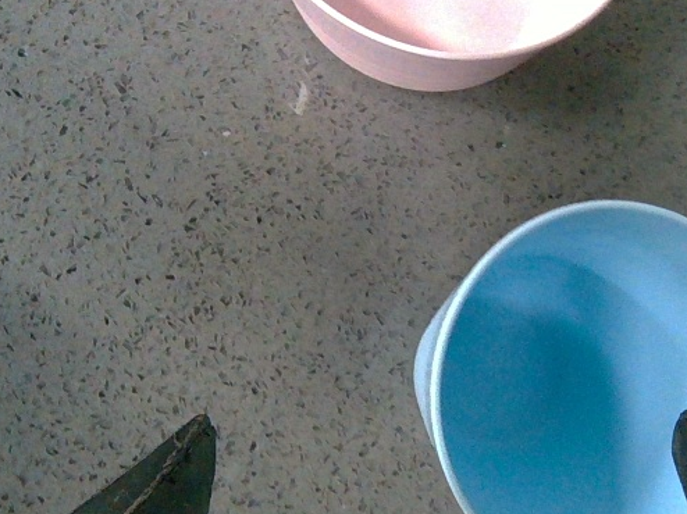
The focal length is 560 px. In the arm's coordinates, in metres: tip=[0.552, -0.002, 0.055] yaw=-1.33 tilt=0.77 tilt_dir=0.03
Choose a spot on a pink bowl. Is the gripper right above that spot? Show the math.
Pink bowl: at (426, 27)
Going straight down, the gripper lands at: (440, 427)
Error right in the image ≈ 0.013 m (measured in the arm's xy plane; from this camera angle, the point appears left of the landing spot)
Error up in the image ≈ 0.136 m
Image right, in the arm's axes = (cos(yaw), sin(yaw)) = (cos(-1.33), sin(-1.33)) = (0.238, -0.971)
Image up, in the arm's axes = (-sin(yaw), cos(yaw)) = (0.971, 0.238)
Move = error right × image right + error up × image up = 0.013 × (0.238, -0.971) + 0.136 × (0.971, 0.238) = (0.135, 0.020) m
Goal = tip + move = (0.552, -0.002) + (0.135, 0.020) = (0.687, 0.018) m
Distance to move = √(0.135² + 0.020²) = 0.136 m
Lined up (within 0.02 m)? 0.136 ≥ 0.02, so no
